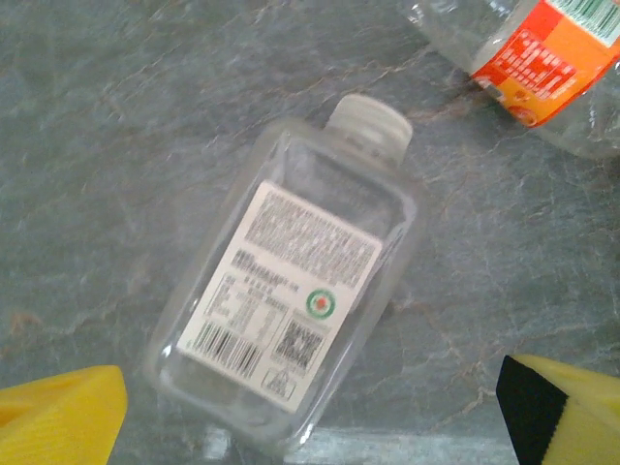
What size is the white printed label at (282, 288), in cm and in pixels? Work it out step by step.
Real size ≈ 8.4 cm
Opposite edges: (235, 380), (324, 211)
Size in pixels = √((324 - 235)² + (380 - 211)²) = 191 px
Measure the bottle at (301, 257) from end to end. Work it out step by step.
Real size ≈ 16.0 cm
Opposite edges: (212, 420), (386, 105)
Size in pixels = √((386 - 212)² + (420 - 105)²) = 360 px
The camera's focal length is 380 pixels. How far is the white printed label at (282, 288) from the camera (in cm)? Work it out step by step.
Depth = focal length · real size / size in pixels = 380 · 8.4 / 191 = 16.7 cm
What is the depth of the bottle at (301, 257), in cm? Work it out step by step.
Depth = focal length · real size / size in pixels = 380 · 16.0 / 360 = 16.9 cm
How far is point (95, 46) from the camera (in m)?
0.220
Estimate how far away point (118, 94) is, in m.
0.220
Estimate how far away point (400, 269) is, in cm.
17.3
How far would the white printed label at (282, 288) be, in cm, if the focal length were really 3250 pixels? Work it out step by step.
Depth = focal length · real size / size in pixels = 3250 · 8.4 / 191 = 142.9 cm
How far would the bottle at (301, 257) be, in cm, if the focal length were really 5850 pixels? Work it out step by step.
Depth = focal length · real size / size in pixels = 5850 · 16.0 / 360 = 260.0 cm
